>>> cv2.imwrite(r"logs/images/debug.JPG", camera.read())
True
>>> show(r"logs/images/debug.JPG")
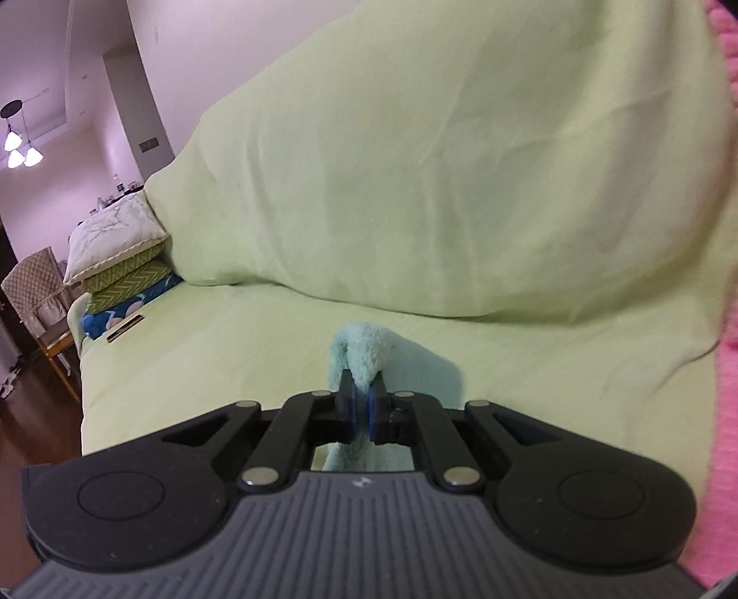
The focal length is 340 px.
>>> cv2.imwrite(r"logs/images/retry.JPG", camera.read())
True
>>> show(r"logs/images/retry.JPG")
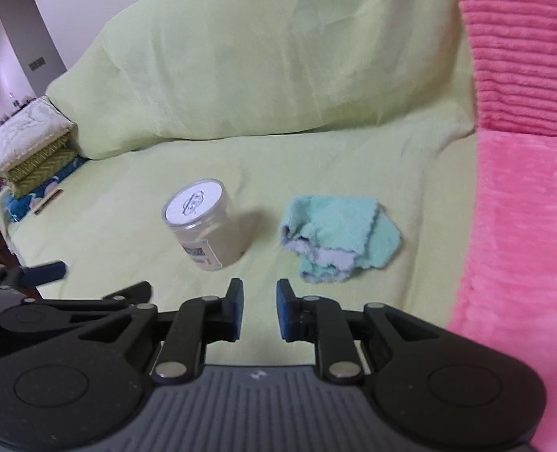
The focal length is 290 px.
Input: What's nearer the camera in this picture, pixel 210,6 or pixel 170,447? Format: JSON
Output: {"answer": "pixel 170,447"}
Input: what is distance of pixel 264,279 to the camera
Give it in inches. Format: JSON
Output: {"answer_in": 13.2}
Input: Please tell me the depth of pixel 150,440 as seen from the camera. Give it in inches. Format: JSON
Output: {"answer_in": 1.4}
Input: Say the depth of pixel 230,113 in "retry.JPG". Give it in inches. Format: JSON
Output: {"answer_in": 25.5}
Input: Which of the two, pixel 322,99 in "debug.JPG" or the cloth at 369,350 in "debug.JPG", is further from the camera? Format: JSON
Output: {"answer": "pixel 322,99 in \"debug.JPG\""}
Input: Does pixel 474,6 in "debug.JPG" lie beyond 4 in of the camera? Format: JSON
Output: {"answer": true}
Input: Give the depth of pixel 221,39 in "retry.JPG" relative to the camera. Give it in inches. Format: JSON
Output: {"answer_in": 20.4}
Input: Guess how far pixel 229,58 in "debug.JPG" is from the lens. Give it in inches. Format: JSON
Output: {"answer_in": 33.6}
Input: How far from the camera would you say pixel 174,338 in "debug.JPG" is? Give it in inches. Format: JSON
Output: {"answer_in": 28.9}
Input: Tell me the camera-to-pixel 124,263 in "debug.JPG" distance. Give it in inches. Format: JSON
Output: {"answer_in": 42.4}
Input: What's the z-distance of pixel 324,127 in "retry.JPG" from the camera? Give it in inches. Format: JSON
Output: {"answer_in": 22.5}
